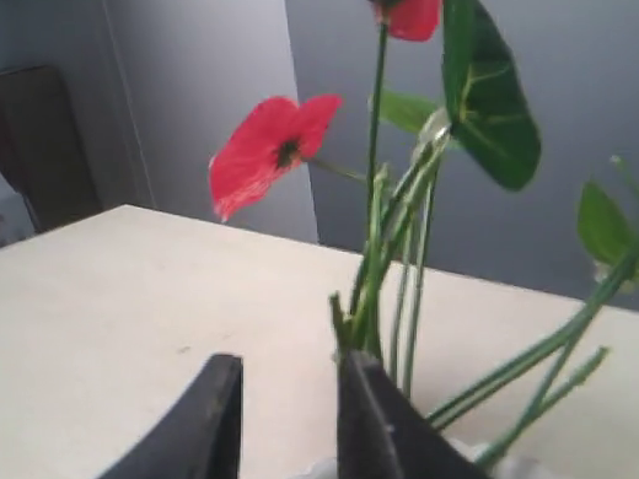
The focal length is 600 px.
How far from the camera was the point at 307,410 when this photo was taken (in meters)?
0.366

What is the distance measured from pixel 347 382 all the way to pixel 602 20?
59.6cm

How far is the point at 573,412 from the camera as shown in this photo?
0.336m

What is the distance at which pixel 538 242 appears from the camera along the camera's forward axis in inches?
28.52

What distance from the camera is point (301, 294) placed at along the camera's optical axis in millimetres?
509

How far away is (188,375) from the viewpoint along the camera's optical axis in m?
0.419

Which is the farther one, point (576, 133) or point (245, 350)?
point (576, 133)

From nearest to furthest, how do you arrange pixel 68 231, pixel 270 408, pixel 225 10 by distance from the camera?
pixel 270 408 < pixel 68 231 < pixel 225 10

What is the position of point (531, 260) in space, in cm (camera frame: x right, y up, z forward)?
(25.3, -2.6, 74.0)

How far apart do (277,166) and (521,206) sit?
45.2 cm

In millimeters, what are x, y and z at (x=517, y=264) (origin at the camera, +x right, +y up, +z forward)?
(242, -31, 754)

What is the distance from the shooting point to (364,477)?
0.319ft

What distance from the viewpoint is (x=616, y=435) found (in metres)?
0.316

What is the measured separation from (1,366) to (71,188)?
1385 mm

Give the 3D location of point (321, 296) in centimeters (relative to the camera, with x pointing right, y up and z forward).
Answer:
(0.1, -4.7, 49.9)

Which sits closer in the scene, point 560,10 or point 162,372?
point 162,372

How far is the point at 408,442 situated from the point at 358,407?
1.8 cm

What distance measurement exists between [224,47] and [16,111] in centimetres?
82.8

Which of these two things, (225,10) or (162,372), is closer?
(162,372)

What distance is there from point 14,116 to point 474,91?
1.693 m

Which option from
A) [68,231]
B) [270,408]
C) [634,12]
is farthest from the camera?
[68,231]

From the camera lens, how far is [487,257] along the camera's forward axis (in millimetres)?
782

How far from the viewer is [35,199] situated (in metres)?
1.687
